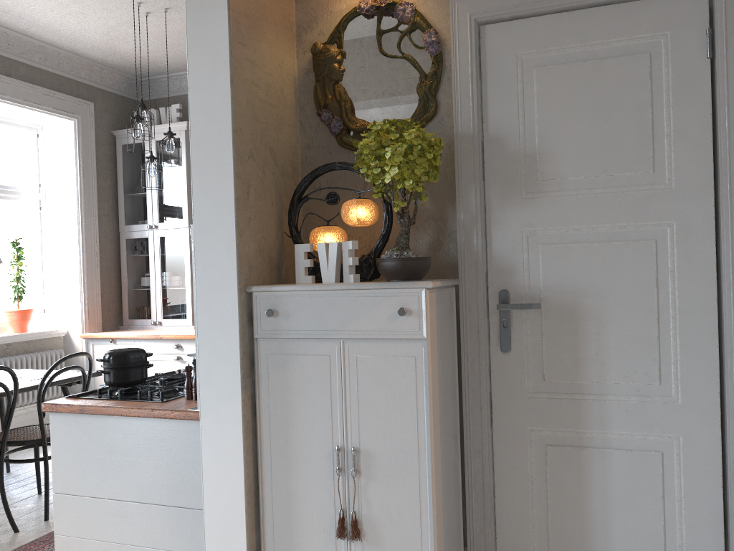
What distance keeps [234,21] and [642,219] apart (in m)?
1.53

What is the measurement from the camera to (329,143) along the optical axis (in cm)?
252

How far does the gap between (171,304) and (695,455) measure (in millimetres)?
4931

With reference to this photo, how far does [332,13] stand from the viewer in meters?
2.51

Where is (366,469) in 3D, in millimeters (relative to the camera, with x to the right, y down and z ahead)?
(-89, 624, 2044)

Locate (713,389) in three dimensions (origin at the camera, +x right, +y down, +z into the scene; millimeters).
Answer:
(1035, 368, 2059)

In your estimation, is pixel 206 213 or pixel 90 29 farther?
pixel 90 29

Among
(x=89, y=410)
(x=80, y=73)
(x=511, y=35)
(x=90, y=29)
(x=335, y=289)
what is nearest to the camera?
(x=335, y=289)

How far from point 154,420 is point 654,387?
177cm

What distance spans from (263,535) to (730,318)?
1.70 m

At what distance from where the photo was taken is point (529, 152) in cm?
224

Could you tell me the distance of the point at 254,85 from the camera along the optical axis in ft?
7.42

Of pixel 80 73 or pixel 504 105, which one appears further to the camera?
pixel 80 73

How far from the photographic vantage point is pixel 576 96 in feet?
7.16

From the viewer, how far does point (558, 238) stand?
7.27ft

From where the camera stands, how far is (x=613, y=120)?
2145mm

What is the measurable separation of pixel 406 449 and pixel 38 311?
5033mm

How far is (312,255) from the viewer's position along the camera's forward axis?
2370 millimetres

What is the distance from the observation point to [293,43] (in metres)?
2.55

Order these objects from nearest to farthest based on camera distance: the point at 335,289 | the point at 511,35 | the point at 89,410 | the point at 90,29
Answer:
the point at 335,289, the point at 511,35, the point at 89,410, the point at 90,29

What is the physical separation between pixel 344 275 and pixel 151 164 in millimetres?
3145

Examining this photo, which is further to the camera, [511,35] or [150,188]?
[150,188]

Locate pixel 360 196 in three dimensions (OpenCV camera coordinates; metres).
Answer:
(-0.13, -0.31, 2.48)
